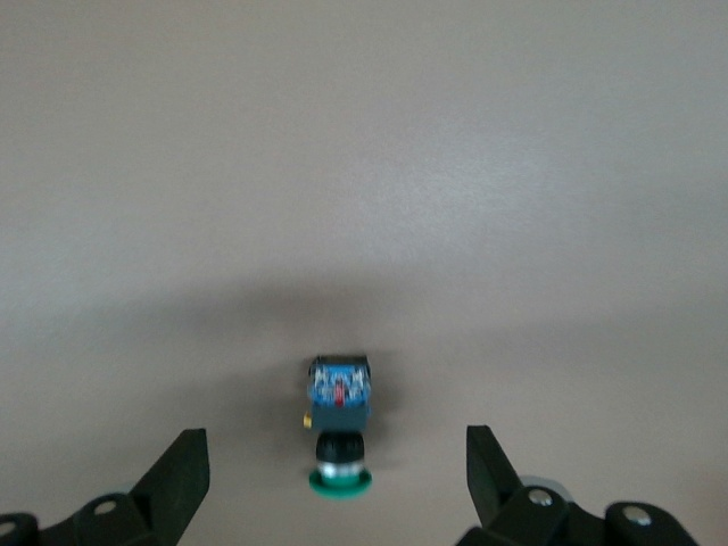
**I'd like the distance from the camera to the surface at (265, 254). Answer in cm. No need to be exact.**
Somewhere near 27 centimetres.

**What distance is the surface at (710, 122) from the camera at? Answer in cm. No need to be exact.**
Estimated at 26 centimetres.

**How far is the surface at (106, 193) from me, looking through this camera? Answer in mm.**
Looks like 272 millimetres.

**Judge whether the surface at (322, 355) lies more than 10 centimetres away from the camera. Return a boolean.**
True

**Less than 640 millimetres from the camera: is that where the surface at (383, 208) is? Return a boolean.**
True

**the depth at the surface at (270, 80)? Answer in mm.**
Approximately 265 millimetres.

